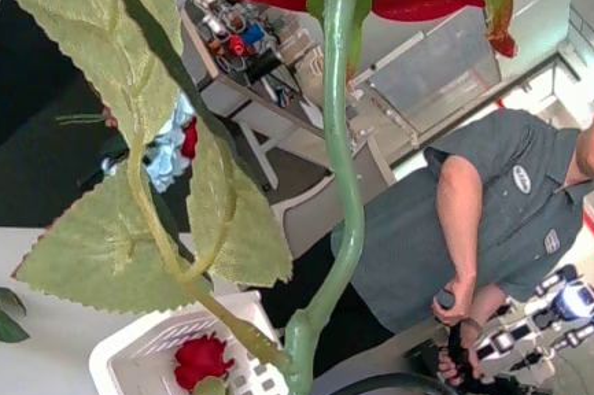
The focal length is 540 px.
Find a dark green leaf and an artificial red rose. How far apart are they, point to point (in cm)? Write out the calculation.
Dark green leaf: pixel (0, 327), depth ~ 54.1 cm
Artificial red rose: pixel (202, 357), depth ~ 73.5 cm
Gap across the image ~ 19.5 cm
Depth gap = 73.5 - 54.1 = 19.4 cm
Distance = sqrt(gap across the image**2 + depth gap**2) = sqrt(19.5**2 + 19.4**2) = 27.5 cm
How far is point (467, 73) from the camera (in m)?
4.755
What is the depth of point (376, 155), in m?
2.241
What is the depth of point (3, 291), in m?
0.586
